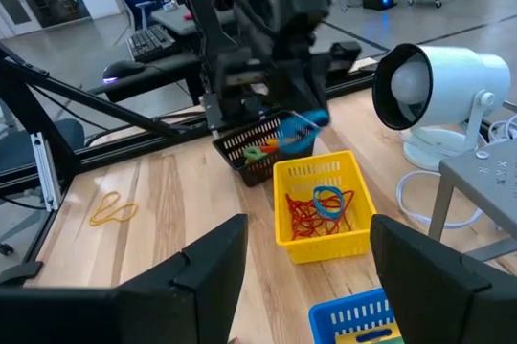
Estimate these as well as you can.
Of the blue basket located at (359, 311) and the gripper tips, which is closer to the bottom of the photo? the blue basket located at (359, 311)
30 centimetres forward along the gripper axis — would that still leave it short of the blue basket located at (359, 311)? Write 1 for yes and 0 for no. 0
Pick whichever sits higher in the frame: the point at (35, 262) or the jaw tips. the jaw tips
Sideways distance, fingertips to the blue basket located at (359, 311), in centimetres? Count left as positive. -6.1
